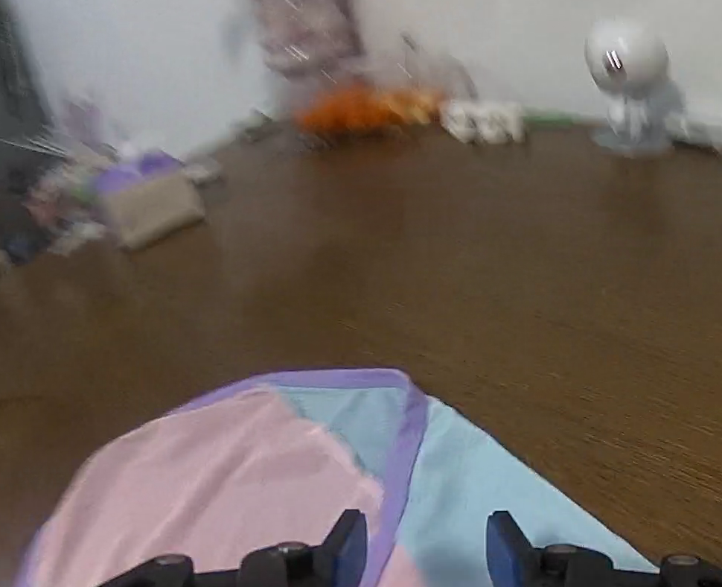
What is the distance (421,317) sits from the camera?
33.4 centimetres

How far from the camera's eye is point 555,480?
8.35 inches

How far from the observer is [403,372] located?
0.963ft

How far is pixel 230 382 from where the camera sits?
327 millimetres

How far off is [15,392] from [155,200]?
0.262 m

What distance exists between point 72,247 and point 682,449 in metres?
0.720

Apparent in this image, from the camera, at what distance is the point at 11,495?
294 mm

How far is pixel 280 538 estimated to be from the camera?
219 millimetres

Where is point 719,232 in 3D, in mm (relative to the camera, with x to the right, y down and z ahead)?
(257, -55, 343)

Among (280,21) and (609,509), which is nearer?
(609,509)

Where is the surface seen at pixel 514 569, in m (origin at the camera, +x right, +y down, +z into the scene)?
(0.028, 0.050, 0.089)

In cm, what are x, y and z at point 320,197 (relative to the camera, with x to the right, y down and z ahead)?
(-4.1, -9.7, 54.8)

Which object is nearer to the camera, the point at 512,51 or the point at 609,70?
the point at 609,70

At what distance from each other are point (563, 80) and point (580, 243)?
35.5 centimetres

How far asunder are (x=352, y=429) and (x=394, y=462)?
3.3cm

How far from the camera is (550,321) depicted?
30.3cm

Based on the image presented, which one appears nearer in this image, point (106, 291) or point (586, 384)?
point (586, 384)

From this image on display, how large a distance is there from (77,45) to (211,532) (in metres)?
2.147

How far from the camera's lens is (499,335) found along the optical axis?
0.302m

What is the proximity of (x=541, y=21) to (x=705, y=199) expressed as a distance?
1.100ft

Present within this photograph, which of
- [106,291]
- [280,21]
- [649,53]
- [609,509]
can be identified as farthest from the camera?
[280,21]

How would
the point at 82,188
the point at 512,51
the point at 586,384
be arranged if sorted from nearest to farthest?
the point at 586,384 → the point at 512,51 → the point at 82,188

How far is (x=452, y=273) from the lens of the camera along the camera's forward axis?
36.9cm
